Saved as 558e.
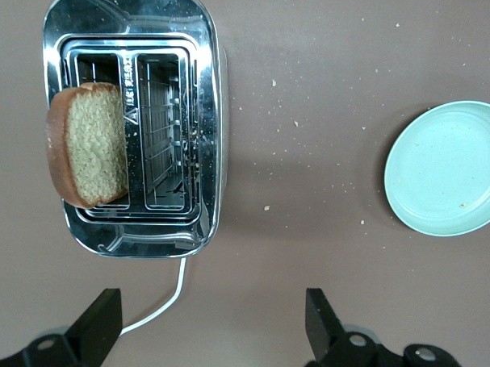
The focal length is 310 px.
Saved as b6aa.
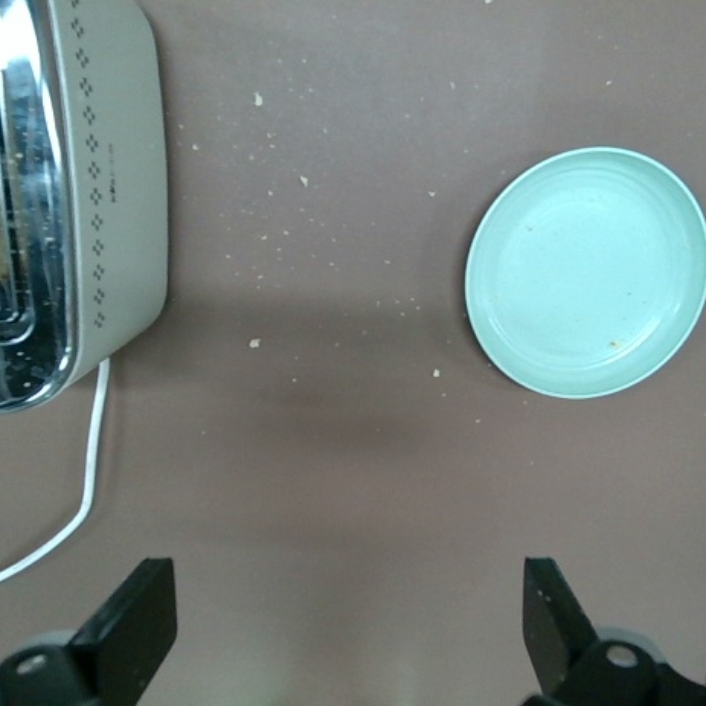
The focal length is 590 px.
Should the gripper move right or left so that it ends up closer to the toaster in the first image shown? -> left
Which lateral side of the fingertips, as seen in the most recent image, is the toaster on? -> left
